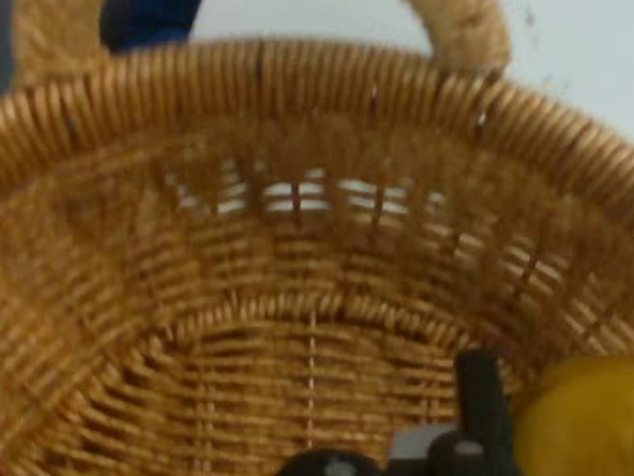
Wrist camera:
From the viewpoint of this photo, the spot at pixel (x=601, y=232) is 0.252 m away.
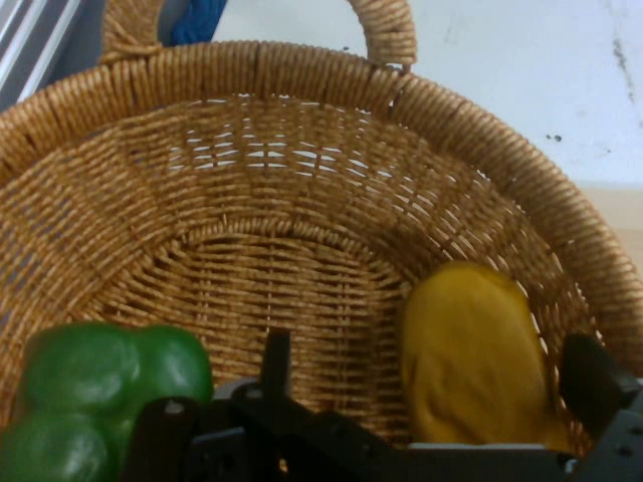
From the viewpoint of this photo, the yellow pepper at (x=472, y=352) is 0.196 m away.
